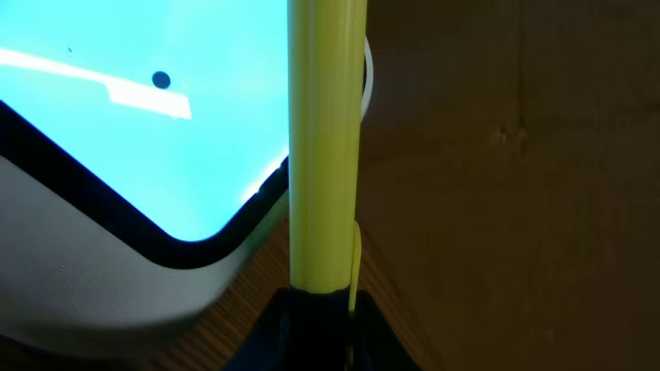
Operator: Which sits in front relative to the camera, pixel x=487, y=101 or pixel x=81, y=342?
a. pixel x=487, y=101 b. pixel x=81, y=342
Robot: b.
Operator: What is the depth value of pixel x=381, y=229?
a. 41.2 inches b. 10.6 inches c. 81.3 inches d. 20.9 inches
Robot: b.
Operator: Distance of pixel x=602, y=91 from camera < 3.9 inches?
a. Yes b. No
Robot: b.
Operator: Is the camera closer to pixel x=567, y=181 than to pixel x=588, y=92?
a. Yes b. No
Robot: b.
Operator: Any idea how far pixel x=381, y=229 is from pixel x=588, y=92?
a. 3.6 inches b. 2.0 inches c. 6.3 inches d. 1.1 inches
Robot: c.
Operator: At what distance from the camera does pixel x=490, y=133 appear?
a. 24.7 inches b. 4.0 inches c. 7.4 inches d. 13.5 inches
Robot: c.
